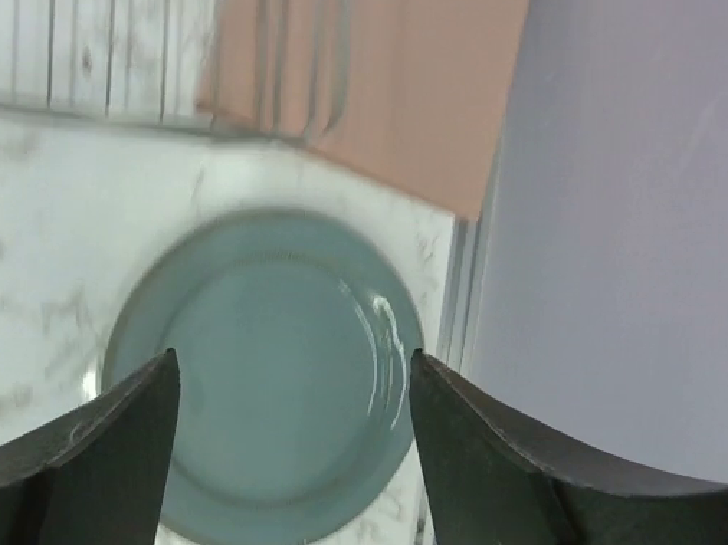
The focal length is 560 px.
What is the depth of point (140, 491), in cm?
11.3
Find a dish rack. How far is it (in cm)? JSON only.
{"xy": [99, 33], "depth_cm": 32.8}
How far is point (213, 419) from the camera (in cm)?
35.3
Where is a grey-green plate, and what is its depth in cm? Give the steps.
Position in the image: (289, 321)
Opposite edges: (206, 229), (339, 528)
Apparent span = sqrt((339 - 206)**2 + (528 - 229)**2) = 327 px
Actual span ~ 21.7 cm
Depth = focal length * actual span / apparent span = 560 * 21.7 / 327 = 37.2 cm
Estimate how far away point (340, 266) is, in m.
0.38
